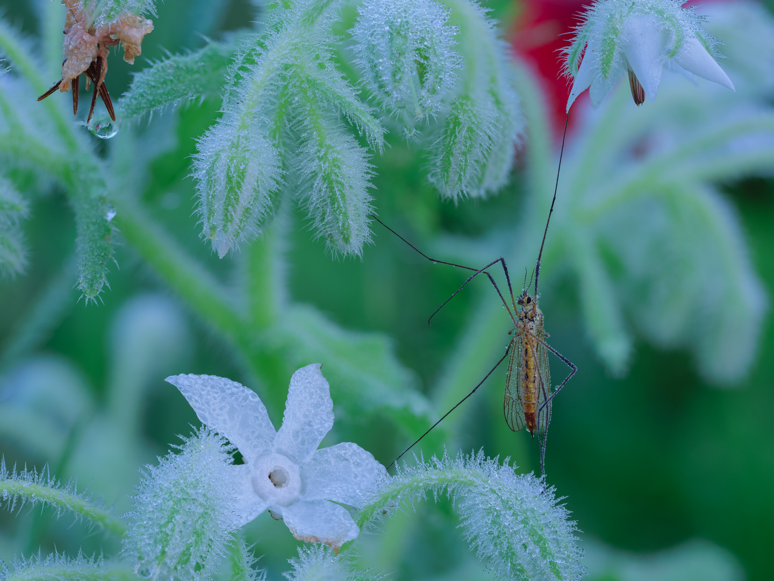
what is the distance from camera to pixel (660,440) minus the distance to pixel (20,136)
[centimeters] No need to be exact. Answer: 5 cm
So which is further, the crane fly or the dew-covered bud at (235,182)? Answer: the crane fly
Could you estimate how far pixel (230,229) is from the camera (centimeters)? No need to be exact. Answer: 10 cm
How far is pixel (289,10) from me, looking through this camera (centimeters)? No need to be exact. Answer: 11 cm
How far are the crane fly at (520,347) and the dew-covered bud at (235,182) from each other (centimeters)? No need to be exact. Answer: 5 cm
